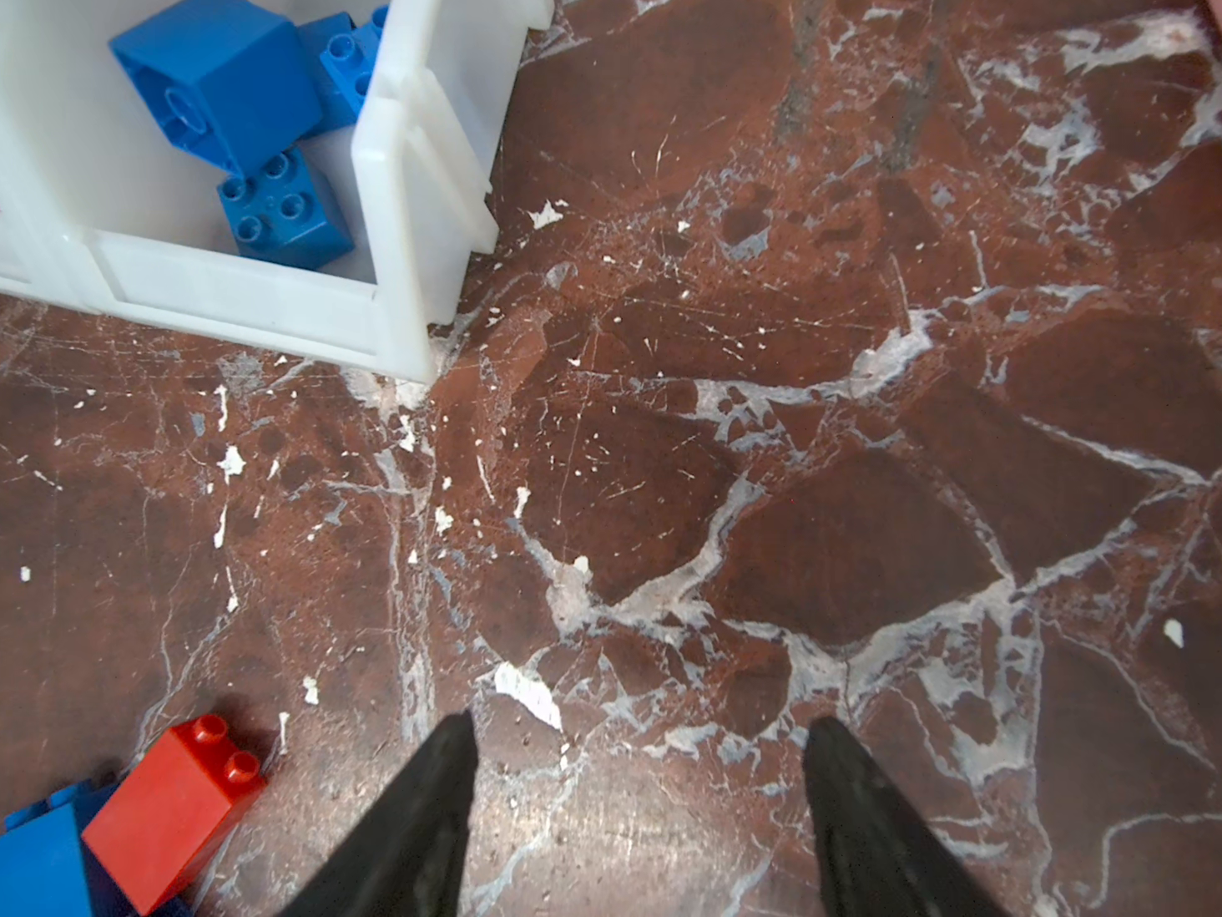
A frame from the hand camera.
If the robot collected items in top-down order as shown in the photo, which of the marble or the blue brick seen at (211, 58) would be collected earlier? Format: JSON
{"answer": "the blue brick"}
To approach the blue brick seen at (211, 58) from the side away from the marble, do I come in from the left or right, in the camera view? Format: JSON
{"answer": "left"}
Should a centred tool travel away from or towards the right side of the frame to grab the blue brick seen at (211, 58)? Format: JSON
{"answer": "away from"}
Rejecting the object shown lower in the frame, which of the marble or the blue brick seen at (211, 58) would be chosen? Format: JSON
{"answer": "the blue brick"}
